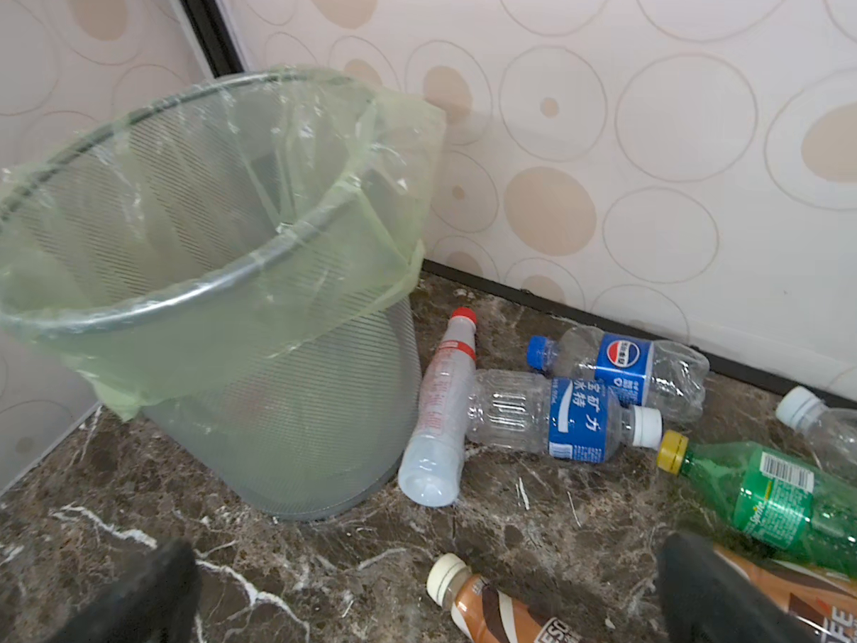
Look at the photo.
Query: Suppose the Pepsi bottle @ (625, 365) leans over sideways onto the red-capped white bottle @ (438, 412). Which side of the Pepsi bottle @ (625, 365) should be propped, right or left, camera's view? Return JSON.
Result: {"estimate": "left"}
Query: Suppose the picture is drawn on a screen starting at its top row. Which shows up first, the Pepsi bottle @ (625, 365) or the green bottle @ (780, 504)? Return JSON.
Result: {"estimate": "the Pepsi bottle"}
Query: Is the x-value of the blue-and-white bottle @ (581, 423) larger than that of the red-capped white bottle @ (438, 412) in the image? Return JSON.
Result: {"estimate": "yes"}
Query: If I drag the Pepsi bottle @ (625, 365) straight away from the green bottle @ (780, 504), which way does it move in the image, left or right? Return JSON.
Result: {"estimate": "left"}
Query: Viewed in portrait after a clockwise quarter-turn, does the green bottle @ (780, 504) lie toward the top or bottom? Return JSON.
Result: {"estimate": "bottom"}
Query: Trimming the image from the bottom edge upward, which of the Pepsi bottle @ (625, 365) or the green bottle @ (780, 504) stays visible longer? Return JSON.
Result: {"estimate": "the Pepsi bottle"}
